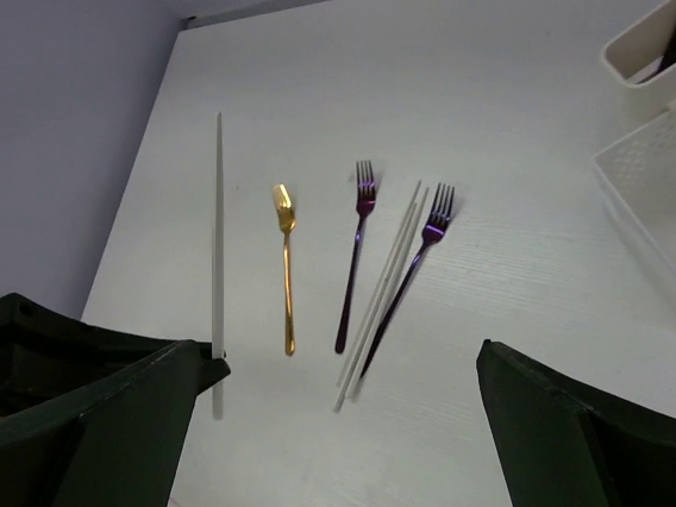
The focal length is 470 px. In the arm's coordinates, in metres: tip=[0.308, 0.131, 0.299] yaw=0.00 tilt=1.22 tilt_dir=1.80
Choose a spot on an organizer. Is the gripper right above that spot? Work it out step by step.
Organizer: pixel (658, 175)
Going straight down, the gripper lands at: (529, 398)
Gap right in the picture ≈ 0.119 m
Gap up in the picture ≈ 0.163 m
Picture right, in the arm's axes = (cos(yaw), sin(yaw)) = (cos(0.00), sin(0.00)) = (1.000, 0.000)
Picture up, in the arm's axes = (-sin(yaw), cos(yaw)) = (0.000, 1.000)
Move = gap right × picture right + gap up × picture up = 0.119 × (1.000, 0.000) + 0.163 × (0.000, 1.000) = (0.119, 0.163) m
Target = tip + move = (0.308, 0.131) + (0.119, 0.163) = (0.427, 0.294) m
Distance to move = √(0.119² + 0.163²) = 0.202 m
Lined up (within 0.02 m)? 0.202 ≥ 0.02, so no
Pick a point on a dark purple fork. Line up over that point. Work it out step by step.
Dark purple fork: pixel (365, 177)
Going straight down, the gripper lands at: (529, 398)
Gap right in the picture ≈ -0.146 m
Gap up in the picture ≈ 0.248 m
Picture right, in the arm's axes = (cos(yaw), sin(yaw)) = (cos(0.00), sin(0.00)) = (1.000, 0.000)
Picture up, in the arm's axes = (-sin(yaw), cos(yaw)) = (0.000, 1.000)
Move = gap right × picture right + gap up × picture up = -0.146 × (1.000, 0.000) + 0.248 × (0.000, 1.000) = (-0.146, 0.248) m
Target = tip + move = (0.308, 0.131) + (-0.146, 0.248) = (0.162, 0.379) m
Distance to move = √((-0.146)² + 0.248²) = 0.288 m
Lined up before moving (within 0.02 m)? 0.288 ≥ 0.02, so no
